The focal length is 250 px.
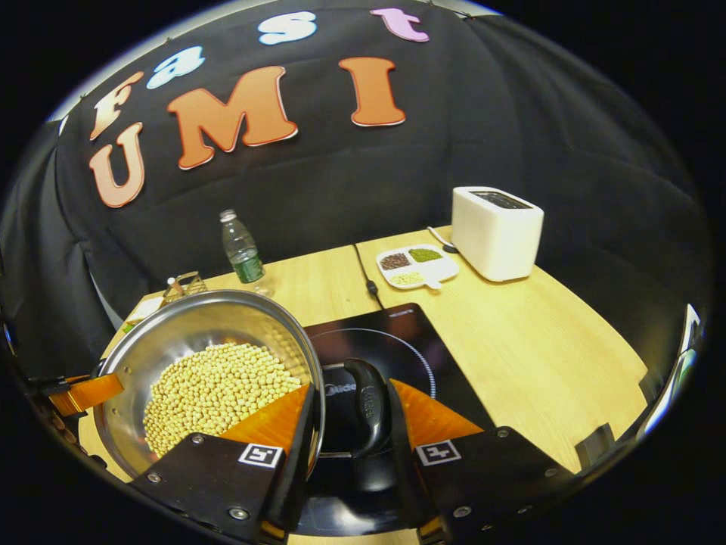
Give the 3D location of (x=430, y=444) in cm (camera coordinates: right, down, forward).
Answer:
(2.6, 7.1, 6.4)

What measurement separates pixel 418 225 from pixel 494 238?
1.310ft

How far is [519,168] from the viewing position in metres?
0.668

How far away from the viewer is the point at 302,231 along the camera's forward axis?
2.243 ft

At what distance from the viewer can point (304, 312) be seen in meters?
0.433

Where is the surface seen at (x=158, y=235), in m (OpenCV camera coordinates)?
(-0.666, -0.146, 0.574)

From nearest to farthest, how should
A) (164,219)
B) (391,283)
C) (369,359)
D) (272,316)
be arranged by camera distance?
(272,316)
(369,359)
(391,283)
(164,219)

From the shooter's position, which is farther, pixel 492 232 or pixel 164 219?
pixel 164 219

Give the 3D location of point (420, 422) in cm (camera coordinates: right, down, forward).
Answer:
(2.7, 7.5, 8.6)

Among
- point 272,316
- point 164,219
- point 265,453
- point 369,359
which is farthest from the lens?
point 164,219

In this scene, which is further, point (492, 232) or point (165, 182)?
point (165, 182)

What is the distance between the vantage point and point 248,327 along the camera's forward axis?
8.92 inches

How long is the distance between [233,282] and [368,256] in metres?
0.369

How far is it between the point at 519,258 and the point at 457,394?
0.297 meters

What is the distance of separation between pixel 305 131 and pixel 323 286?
0.463 metres

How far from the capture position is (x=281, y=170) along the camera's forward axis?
1.887 feet

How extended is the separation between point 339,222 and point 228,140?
428mm

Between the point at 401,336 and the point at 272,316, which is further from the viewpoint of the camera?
the point at 401,336

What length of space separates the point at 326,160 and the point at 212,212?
0.371 m

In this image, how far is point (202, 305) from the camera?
23.0 centimetres

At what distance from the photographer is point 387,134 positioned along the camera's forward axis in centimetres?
57.0

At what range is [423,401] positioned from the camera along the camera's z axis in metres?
0.106

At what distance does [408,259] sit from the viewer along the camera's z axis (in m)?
0.520
